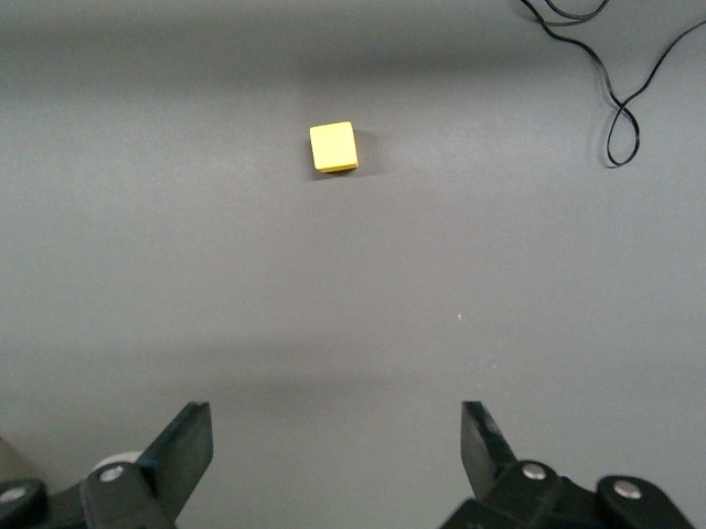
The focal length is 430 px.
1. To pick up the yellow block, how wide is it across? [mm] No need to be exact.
51
